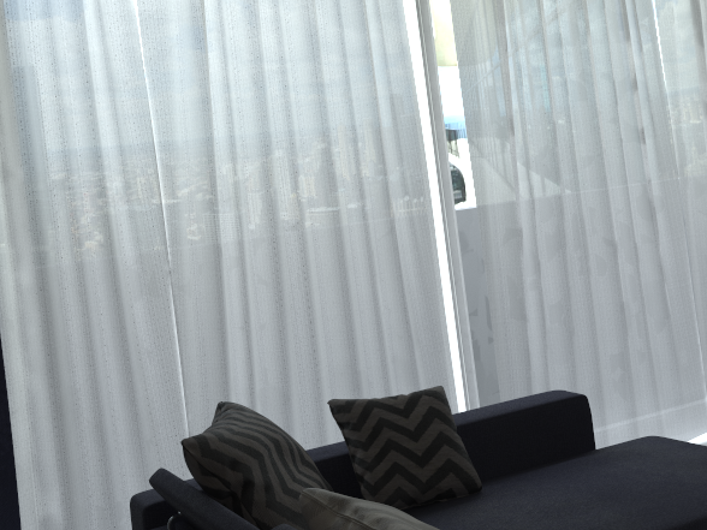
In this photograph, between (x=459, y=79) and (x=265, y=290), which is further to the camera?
(x=459, y=79)

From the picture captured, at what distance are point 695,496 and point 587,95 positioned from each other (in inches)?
79.8

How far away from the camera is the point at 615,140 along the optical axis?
4686mm

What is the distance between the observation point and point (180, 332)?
12.8 feet

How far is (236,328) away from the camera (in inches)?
158

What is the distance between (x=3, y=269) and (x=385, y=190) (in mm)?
1446

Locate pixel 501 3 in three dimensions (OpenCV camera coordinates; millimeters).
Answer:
(622, -1098, 4356)

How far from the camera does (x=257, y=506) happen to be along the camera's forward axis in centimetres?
284

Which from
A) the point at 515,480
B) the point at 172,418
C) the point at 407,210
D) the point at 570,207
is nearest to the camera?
the point at 515,480

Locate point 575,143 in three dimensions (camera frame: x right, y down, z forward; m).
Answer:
(0.98, -0.54, 4.64)

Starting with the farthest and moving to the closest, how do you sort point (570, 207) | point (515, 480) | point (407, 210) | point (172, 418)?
point (570, 207) → point (407, 210) → point (172, 418) → point (515, 480)

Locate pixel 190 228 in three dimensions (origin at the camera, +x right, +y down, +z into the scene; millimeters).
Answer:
(-598, -136, 3953)

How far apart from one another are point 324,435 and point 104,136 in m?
1.39

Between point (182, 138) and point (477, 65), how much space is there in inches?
50.8

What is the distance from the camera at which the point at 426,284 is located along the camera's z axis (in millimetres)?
4325

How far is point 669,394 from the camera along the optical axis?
190 inches

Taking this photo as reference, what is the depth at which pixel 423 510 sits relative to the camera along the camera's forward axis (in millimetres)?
3353

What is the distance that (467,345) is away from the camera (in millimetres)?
4497

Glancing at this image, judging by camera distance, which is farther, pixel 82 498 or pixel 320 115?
pixel 320 115

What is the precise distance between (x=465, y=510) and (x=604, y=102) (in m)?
2.19

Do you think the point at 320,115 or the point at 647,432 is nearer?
the point at 320,115

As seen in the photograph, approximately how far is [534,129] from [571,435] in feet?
4.53

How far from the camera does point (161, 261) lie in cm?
386
